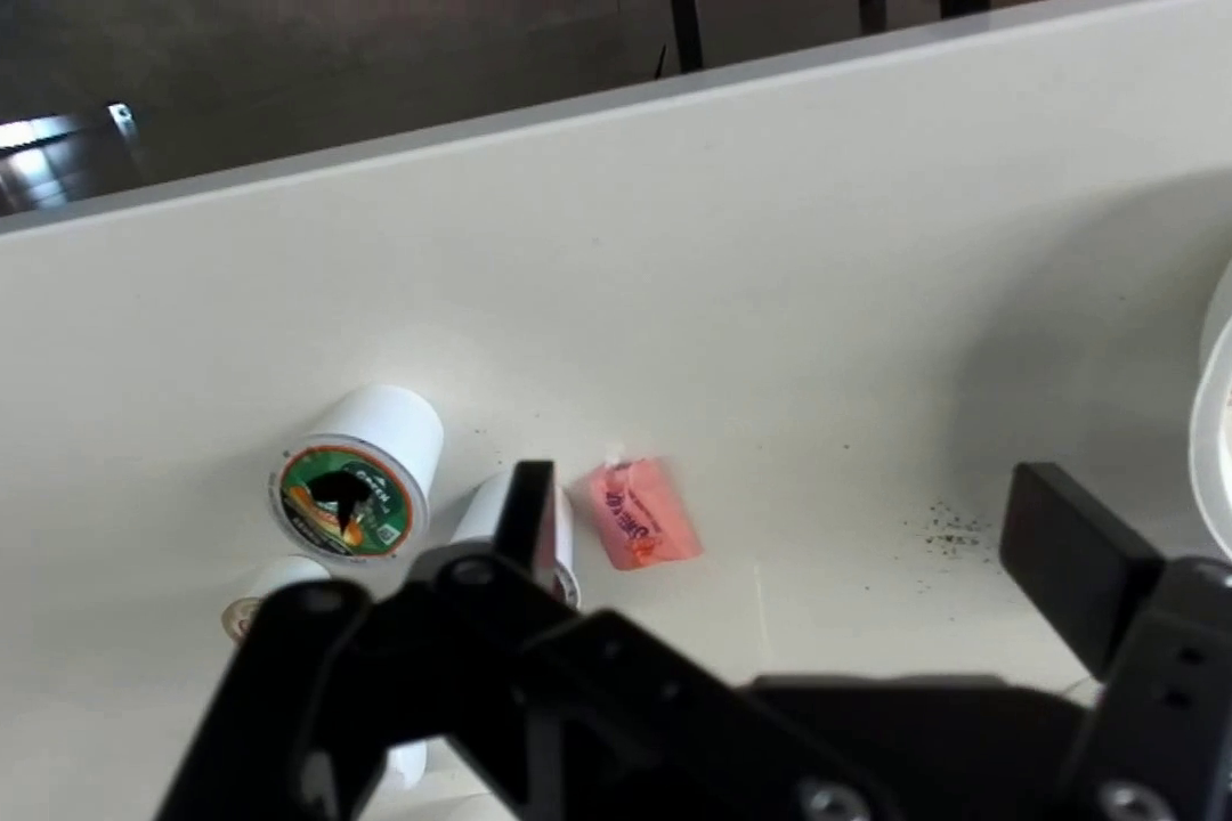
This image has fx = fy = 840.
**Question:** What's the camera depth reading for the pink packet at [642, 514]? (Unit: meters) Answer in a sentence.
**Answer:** The camera depth at the pink packet at [642, 514] is 0.292 m.

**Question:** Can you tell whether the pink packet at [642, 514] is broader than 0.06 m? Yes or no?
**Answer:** no

